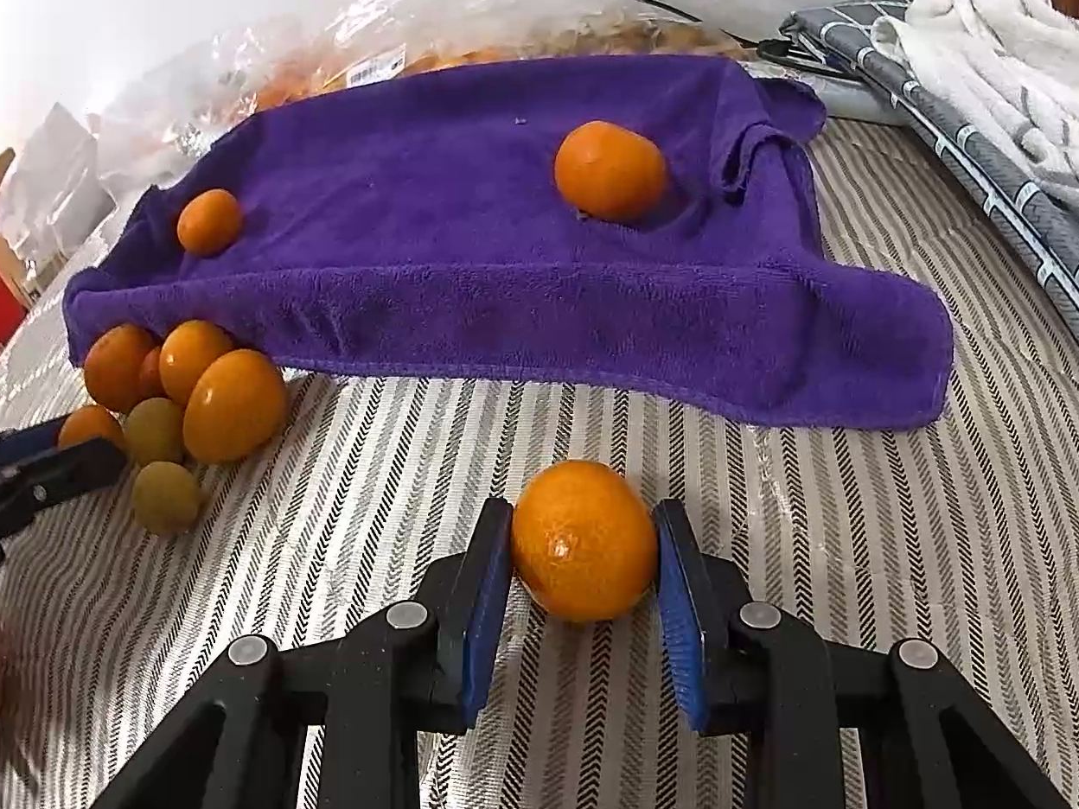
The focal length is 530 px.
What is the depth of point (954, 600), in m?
0.102
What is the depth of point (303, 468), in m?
0.149
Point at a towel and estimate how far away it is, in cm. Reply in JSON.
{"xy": [443, 241], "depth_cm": 20.9}
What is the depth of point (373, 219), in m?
0.229
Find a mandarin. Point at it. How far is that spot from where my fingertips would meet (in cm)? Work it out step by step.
Where the fingertips would meet: at (587, 525), depth ≈ 12.9 cm
Mandarin: at (584, 541), depth ≈ 10.0 cm
Ahead = object depth - fingertip depth = 10.0 - 12.9 = -2.9 cm
Right of the fingertips ≈ -0.1 cm
Down from the fingertips ≈ -0.5 cm
Total distance = √(ahead² + right² + down²) = √((-2.9)² + (-0.1)² + (-0.5)²) = 2.9 cm
